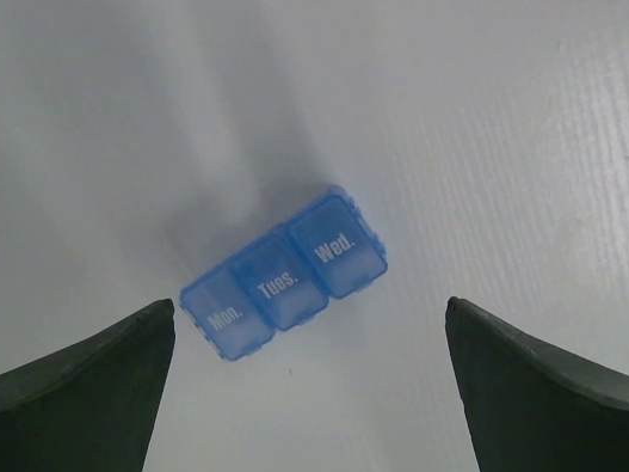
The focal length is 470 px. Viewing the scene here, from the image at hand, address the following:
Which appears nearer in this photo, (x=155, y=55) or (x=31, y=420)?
(x=31, y=420)

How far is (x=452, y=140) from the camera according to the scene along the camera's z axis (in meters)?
0.189

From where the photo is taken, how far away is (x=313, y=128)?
0.193 meters

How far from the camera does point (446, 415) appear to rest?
0.743ft

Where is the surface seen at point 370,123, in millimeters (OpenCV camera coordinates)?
(23, -45, 190)

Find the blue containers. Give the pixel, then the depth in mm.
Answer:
[284,275], 189 mm

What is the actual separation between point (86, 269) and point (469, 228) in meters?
0.178

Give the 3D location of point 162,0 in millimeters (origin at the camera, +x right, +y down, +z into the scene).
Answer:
(-59, -92, 185)

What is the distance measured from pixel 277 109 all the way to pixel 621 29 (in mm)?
131

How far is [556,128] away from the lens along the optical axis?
0.602 ft

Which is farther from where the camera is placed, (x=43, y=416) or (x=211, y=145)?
(x=211, y=145)

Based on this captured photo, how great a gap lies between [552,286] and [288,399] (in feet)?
0.445

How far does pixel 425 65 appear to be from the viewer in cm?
18.2

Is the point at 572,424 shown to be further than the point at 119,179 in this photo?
No

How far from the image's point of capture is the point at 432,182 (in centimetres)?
19.4

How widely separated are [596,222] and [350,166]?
0.105m

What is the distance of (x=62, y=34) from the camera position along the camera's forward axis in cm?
19.2

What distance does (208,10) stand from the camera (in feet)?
0.604
